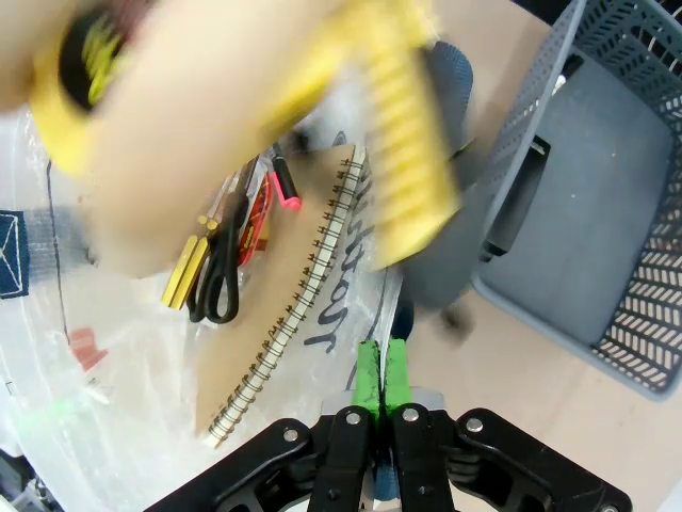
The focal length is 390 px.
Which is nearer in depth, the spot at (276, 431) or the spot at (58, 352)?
spot at (276, 431)
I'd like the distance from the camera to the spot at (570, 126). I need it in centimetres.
34.8
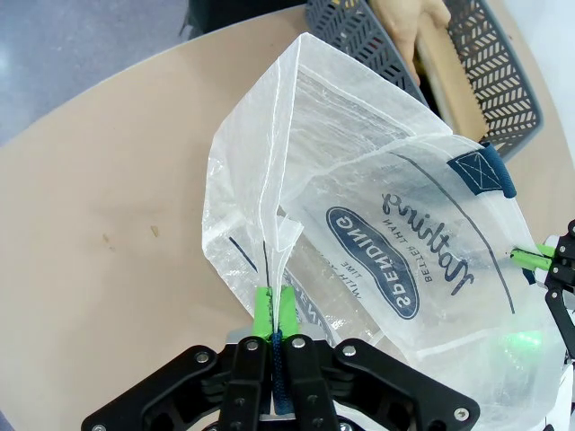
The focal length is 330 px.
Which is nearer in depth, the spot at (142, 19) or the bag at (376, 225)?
bag at (376, 225)
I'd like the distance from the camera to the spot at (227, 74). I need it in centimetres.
36.3
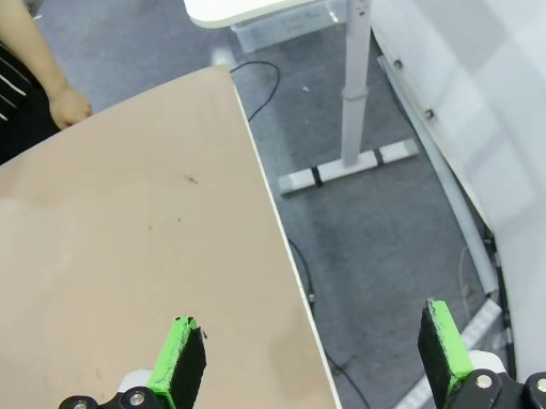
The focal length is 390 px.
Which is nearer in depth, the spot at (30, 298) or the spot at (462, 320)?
spot at (30, 298)
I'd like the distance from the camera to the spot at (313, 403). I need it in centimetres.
31.2
